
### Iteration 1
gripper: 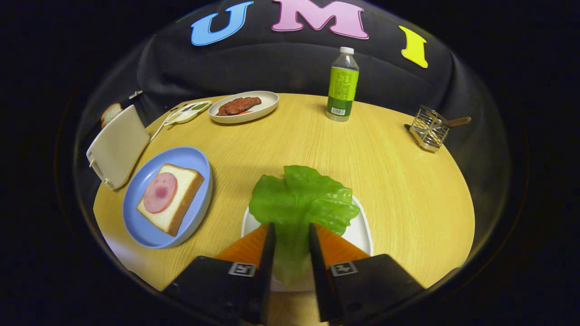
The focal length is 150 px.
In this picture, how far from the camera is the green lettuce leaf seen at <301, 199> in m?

0.165

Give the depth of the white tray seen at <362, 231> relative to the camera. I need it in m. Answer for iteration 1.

0.145

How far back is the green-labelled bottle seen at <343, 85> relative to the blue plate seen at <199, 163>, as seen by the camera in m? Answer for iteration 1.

0.049


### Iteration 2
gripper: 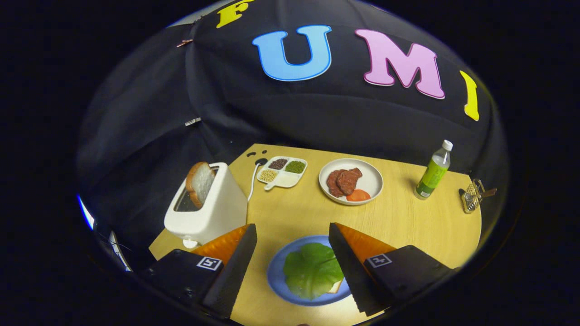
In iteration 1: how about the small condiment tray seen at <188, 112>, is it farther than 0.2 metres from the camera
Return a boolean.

true

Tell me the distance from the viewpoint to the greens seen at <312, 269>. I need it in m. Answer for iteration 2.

0.219

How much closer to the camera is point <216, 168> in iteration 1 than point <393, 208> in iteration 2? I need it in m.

0.117

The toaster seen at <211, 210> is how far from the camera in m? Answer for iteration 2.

0.219

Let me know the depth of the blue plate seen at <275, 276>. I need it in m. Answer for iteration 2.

0.220

